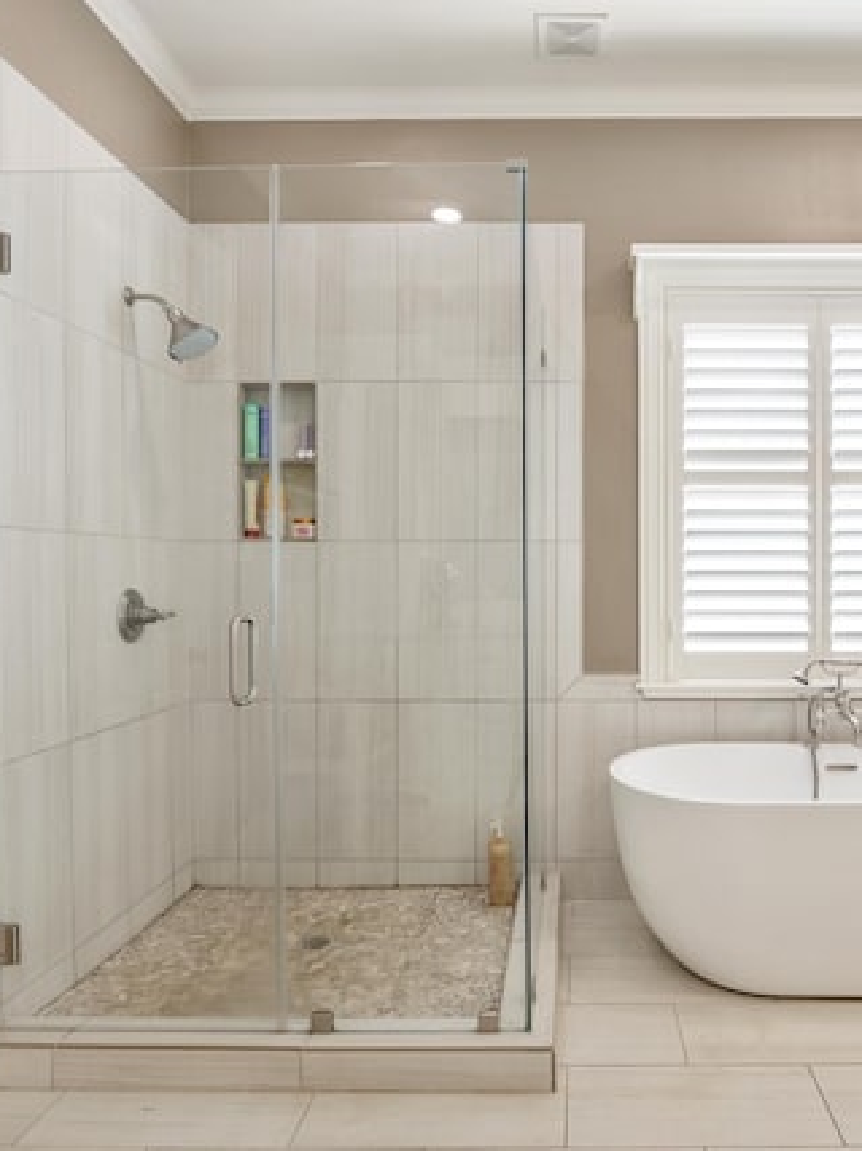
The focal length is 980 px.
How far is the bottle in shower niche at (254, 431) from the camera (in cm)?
220.3
